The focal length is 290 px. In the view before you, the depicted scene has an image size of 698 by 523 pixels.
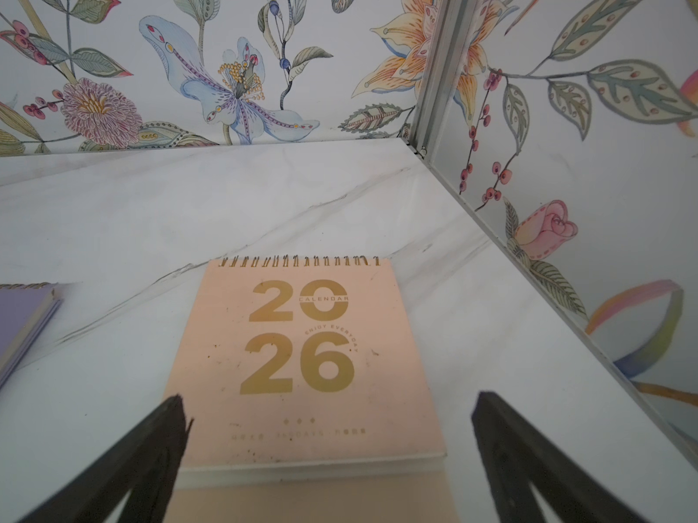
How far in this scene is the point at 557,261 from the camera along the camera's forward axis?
327mm

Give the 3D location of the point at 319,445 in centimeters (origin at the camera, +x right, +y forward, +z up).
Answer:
(-1.6, 15.2, -8.7)

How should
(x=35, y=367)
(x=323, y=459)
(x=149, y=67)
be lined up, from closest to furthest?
(x=323, y=459), (x=35, y=367), (x=149, y=67)

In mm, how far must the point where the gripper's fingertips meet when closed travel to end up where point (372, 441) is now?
74

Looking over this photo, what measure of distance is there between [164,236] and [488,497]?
296 millimetres

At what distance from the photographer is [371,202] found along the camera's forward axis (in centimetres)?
33.7

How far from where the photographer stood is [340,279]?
232 millimetres

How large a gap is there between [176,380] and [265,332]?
0.182 feet

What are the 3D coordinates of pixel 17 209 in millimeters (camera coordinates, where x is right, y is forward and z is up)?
(-326, 261, 47)

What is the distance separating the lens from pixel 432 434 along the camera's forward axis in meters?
0.16

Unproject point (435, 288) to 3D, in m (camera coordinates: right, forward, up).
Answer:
(0.073, 0.256, -0.021)

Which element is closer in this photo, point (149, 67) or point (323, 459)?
point (323, 459)

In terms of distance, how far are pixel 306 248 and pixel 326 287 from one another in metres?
0.06

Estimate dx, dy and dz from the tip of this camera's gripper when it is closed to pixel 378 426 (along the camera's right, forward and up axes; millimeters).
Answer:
(21, 65, -35)

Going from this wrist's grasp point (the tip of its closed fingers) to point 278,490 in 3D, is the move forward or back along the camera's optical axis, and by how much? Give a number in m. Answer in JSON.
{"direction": "forward", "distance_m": 0.048}

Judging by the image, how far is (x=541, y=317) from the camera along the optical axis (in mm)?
248

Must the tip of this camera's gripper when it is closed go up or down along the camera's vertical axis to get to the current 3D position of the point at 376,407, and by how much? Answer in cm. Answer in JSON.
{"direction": "down", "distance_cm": 2.8}

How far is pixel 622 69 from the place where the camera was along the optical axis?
256 millimetres

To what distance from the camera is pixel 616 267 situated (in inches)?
10.93

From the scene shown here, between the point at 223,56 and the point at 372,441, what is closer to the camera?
the point at 372,441

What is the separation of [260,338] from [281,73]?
359 mm

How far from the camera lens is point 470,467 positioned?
0.17 meters

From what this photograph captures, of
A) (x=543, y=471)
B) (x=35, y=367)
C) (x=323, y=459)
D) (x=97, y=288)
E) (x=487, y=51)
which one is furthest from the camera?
(x=487, y=51)

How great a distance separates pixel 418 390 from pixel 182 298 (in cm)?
18.0

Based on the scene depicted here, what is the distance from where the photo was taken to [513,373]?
21.0cm

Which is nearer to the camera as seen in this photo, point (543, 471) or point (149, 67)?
point (543, 471)

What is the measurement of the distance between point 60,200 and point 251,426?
12.17 inches
